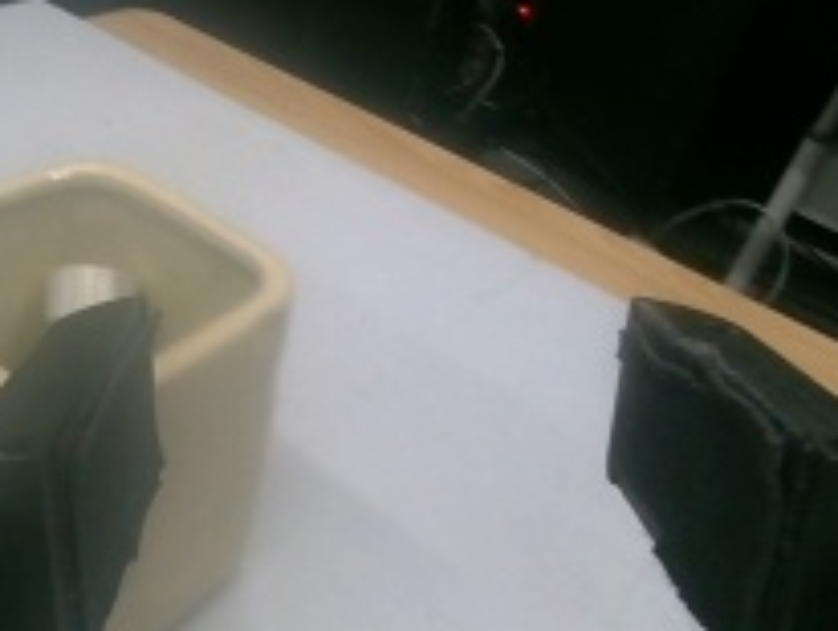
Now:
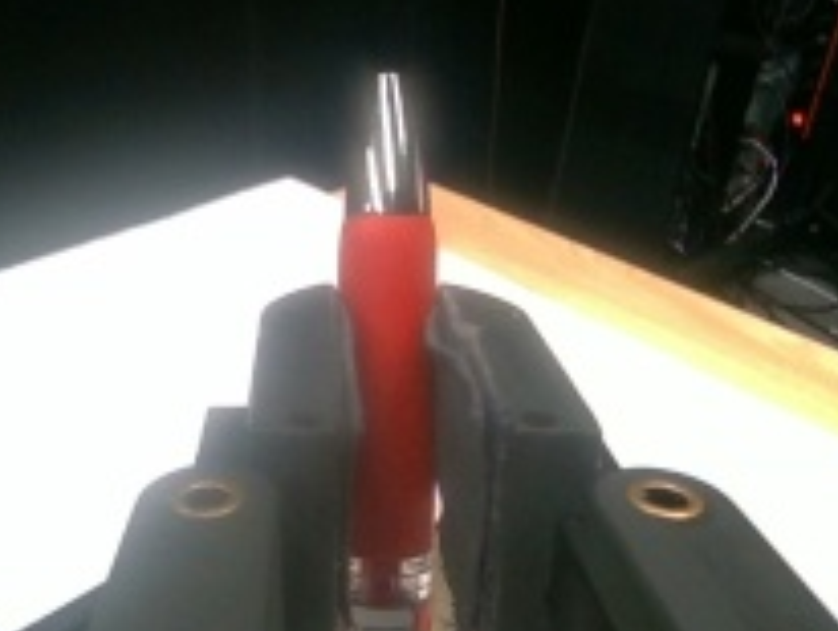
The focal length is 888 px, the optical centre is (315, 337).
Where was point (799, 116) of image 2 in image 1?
[524, 8]
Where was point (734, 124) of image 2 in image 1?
[469, 9]
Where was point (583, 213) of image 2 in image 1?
[330, 79]
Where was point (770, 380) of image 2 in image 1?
[428, 185]
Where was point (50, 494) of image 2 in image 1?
out of view
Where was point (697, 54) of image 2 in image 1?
out of view
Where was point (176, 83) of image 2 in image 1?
out of view
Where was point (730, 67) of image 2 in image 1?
out of view
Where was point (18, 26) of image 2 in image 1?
out of view
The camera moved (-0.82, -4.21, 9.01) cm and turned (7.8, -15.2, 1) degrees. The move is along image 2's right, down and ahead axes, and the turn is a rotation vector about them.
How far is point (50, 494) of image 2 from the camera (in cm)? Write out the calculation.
In image 1: out of view, so can't triangulate
Depth ≈ 32.3 cm
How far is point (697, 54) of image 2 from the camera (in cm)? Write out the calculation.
In image 1: out of view, so can't triangulate
Depth ≈ 142.7 cm
